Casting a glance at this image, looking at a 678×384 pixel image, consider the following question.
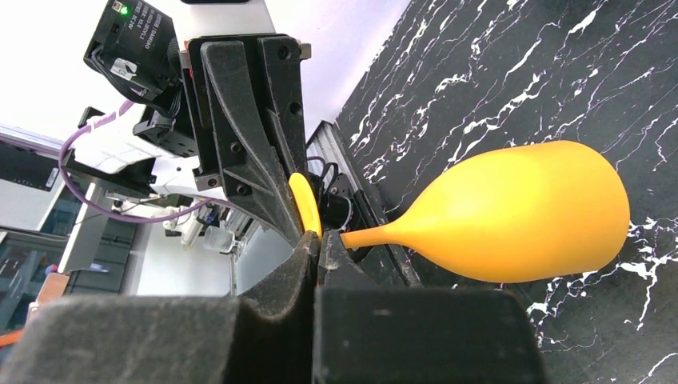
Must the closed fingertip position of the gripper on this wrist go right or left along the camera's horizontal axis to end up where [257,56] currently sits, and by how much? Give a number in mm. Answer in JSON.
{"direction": "left", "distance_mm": 40}

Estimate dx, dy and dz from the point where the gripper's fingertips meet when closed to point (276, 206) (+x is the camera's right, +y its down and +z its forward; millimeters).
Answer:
(-28, -12, 49)

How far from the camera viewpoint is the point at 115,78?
25.6cm

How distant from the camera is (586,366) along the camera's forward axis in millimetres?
287

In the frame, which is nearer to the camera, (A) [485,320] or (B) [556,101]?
(A) [485,320]

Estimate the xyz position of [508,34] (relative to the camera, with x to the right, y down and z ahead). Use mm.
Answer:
(225, -214, 458)

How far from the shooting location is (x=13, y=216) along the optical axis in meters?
2.73

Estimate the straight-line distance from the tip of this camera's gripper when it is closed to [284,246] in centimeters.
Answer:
69.9

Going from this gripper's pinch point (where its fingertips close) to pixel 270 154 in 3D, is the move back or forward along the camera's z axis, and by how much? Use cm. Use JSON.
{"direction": "forward", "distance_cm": 4.2}

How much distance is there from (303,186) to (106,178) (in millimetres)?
410

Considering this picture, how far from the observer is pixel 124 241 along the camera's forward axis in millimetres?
2614

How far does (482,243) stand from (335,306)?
0.15 meters

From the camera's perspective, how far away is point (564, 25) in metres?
0.39

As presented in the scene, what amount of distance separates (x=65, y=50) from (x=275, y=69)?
2.149 feet

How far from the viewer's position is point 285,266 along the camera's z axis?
0.328 ft

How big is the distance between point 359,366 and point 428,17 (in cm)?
69.7

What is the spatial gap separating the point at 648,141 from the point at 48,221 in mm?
3743

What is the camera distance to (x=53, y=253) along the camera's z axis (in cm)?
290.7

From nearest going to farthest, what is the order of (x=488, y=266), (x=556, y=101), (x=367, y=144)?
(x=488, y=266)
(x=556, y=101)
(x=367, y=144)

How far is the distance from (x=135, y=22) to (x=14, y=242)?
361.2 centimetres

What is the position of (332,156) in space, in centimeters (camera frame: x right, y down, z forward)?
(-1.6, -8.5, 75.8)

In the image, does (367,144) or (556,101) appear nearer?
(556,101)

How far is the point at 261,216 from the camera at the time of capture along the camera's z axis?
21.7cm

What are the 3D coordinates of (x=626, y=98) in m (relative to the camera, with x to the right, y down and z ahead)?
(0.268, -0.090, 0.320)

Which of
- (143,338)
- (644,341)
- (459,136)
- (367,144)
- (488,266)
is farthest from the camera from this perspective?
(367,144)

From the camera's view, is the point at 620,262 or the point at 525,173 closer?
the point at 525,173

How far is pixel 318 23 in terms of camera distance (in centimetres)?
69.3
